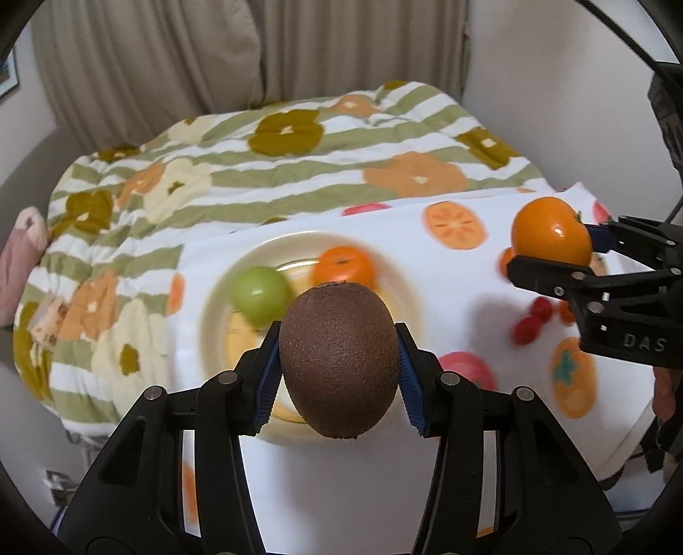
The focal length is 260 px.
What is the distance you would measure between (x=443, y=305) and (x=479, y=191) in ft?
0.799

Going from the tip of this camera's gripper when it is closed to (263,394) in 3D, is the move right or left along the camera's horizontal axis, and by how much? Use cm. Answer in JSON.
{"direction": "left", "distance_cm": 2.4}

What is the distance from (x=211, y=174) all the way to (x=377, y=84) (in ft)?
3.066

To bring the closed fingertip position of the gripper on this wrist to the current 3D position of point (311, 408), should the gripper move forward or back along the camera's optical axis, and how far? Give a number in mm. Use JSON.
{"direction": "back", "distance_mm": 46}

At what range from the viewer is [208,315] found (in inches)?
8.46

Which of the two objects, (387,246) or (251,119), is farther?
(251,119)

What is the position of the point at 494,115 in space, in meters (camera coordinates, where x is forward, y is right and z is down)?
(0.956, 0.738, -0.696)

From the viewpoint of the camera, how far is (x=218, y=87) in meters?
0.839

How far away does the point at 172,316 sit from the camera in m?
0.237

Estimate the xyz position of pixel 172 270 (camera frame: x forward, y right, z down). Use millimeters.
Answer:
(520, -387, 19)

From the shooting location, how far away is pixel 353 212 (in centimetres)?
34.2

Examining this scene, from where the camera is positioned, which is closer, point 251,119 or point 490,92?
point 251,119

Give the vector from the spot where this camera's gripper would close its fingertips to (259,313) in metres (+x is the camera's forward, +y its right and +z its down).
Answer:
(0.070, -0.064, 0.006)

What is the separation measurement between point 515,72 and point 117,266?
1581 millimetres

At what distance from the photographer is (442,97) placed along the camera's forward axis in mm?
849

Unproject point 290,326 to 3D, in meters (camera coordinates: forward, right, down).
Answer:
(0.097, -0.019, 0.025)

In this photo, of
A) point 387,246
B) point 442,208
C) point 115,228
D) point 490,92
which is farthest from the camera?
point 490,92

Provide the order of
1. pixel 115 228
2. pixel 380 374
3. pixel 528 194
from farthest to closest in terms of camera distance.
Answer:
1. pixel 115 228
2. pixel 528 194
3. pixel 380 374

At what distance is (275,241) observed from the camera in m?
0.257

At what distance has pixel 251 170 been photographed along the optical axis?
688 mm

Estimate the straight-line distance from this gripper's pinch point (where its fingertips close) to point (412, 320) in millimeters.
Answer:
101

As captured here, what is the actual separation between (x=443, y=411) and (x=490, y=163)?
848mm

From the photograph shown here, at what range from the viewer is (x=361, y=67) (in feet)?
3.274

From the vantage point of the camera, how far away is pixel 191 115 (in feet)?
2.994

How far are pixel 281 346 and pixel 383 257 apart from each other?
162mm

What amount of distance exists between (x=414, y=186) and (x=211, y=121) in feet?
2.751

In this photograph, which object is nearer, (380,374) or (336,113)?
(380,374)
